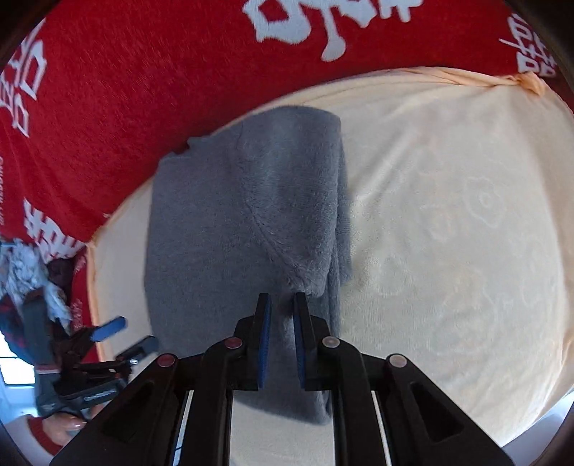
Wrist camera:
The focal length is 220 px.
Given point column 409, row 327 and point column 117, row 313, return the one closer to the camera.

Point column 409, row 327.

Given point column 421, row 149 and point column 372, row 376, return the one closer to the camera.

Point column 372, row 376.

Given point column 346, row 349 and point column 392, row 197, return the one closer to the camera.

Point column 346, row 349.

